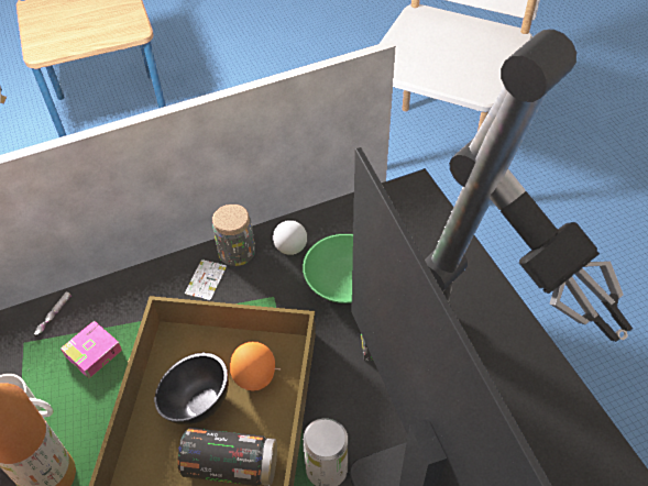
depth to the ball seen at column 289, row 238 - 1403 millimetres.
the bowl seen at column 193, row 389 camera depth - 1259 millimetres.
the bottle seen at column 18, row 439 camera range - 988 millimetres.
